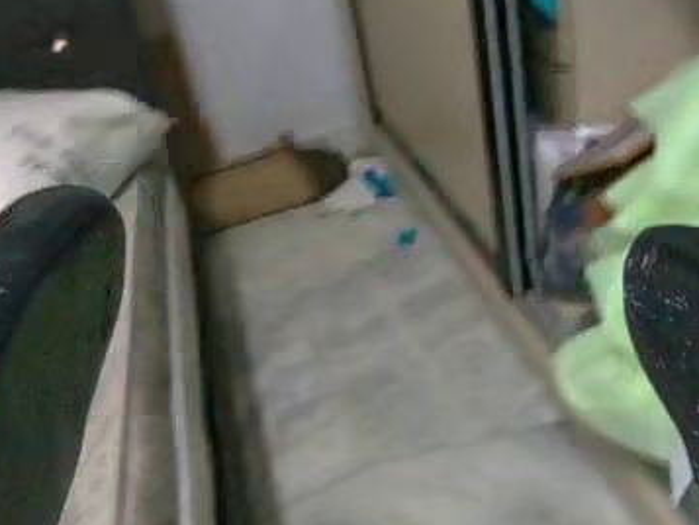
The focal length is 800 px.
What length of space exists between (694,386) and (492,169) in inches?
43.46

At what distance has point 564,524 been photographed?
39.19 inches

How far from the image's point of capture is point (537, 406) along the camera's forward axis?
1.150 m

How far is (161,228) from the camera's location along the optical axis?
106.1cm

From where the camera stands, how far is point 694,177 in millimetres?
719

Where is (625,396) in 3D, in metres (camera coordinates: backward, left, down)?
(-0.846, -0.285, 0.138)

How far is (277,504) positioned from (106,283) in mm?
1081

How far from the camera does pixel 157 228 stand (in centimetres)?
103.9

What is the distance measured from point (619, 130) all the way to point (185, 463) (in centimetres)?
63.3

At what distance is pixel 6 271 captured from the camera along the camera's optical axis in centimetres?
7.3

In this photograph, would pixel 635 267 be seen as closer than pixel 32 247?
No

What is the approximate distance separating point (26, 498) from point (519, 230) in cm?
116.5

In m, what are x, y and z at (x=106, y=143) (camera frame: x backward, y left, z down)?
(-1.060, 0.329, -0.160)

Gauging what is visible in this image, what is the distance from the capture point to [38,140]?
0.984 meters

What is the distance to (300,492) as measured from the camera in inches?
44.57

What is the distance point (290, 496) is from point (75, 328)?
109.2 centimetres

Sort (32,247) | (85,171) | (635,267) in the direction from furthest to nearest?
(85,171)
(635,267)
(32,247)

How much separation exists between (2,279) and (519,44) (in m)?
1.062

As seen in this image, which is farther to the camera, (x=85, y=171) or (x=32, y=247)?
(x=85, y=171)

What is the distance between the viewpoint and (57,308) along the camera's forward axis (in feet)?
0.257

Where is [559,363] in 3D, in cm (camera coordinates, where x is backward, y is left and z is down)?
(-94.4, -24.2, 11.6)

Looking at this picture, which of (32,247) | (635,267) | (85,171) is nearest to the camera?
(32,247)
